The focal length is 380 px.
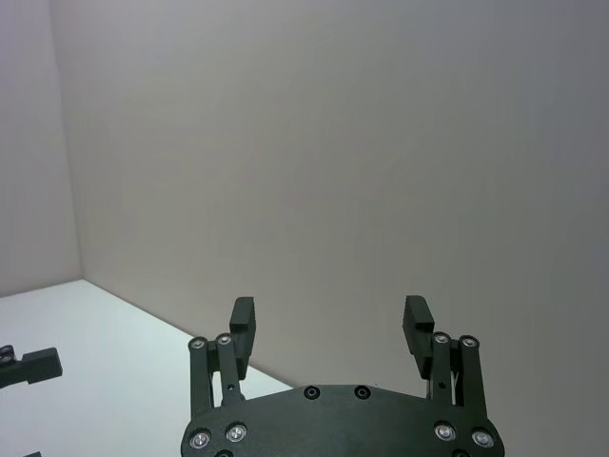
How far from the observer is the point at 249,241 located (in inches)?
17.51

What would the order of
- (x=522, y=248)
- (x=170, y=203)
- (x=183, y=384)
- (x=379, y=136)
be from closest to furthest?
(x=522, y=248)
(x=379, y=136)
(x=183, y=384)
(x=170, y=203)

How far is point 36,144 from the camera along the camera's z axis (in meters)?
0.739

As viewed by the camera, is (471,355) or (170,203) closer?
(471,355)

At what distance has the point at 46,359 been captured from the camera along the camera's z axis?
0.233 metres

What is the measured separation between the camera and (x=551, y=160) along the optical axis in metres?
0.239

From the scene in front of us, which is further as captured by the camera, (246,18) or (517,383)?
(246,18)

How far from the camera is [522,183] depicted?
252mm

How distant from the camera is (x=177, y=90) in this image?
492mm

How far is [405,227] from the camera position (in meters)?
0.313

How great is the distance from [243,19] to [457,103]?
0.253 m

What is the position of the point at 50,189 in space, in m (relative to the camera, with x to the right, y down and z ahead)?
(-0.532, -0.081, 0.772)

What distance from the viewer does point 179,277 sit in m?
0.562

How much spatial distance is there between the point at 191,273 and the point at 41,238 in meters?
0.459

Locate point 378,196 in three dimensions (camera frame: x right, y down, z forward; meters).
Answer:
(0.062, -0.028, 0.325)

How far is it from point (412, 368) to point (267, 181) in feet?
0.773

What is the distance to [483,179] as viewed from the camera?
0.267m

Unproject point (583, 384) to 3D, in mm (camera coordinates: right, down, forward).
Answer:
(185, 104, 247)

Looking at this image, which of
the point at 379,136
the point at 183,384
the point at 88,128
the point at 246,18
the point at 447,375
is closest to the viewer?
the point at 447,375

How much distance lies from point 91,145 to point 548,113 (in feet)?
2.374

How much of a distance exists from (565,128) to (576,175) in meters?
0.031

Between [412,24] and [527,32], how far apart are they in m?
0.082

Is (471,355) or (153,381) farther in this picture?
(153,381)
